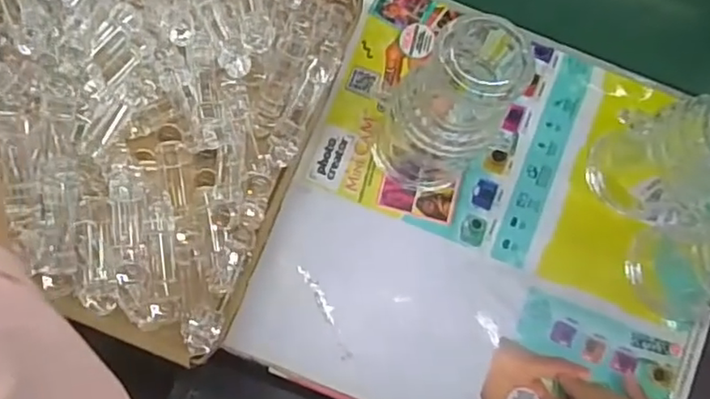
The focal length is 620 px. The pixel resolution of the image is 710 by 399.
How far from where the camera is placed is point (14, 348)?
265 mm

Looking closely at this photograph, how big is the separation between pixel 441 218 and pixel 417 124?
5.01 inches

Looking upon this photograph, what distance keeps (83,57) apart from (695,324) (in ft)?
1.680

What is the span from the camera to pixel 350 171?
0.505 meters

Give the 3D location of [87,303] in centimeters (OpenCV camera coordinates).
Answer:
(-19.1, 7.4, 42.9)

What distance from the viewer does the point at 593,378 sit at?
1.608 feet

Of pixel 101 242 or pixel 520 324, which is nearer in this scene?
pixel 101 242

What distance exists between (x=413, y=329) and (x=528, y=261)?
107 mm

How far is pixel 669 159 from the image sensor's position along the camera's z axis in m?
0.432

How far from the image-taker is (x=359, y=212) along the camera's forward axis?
499mm

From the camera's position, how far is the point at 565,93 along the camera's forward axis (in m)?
0.532

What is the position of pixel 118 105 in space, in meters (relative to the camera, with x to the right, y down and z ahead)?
(-0.177, -0.069, 0.463)

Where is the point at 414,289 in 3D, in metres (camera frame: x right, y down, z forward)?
(0.047, 0.072, 0.494)

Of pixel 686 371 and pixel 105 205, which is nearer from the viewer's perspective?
pixel 105 205

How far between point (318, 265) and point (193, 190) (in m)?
0.112

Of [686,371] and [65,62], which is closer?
[65,62]

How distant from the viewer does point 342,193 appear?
1.645 ft

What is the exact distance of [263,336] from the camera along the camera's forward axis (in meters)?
0.488

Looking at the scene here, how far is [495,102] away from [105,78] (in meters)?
0.285

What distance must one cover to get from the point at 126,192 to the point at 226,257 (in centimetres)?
8.7

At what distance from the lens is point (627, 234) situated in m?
0.518
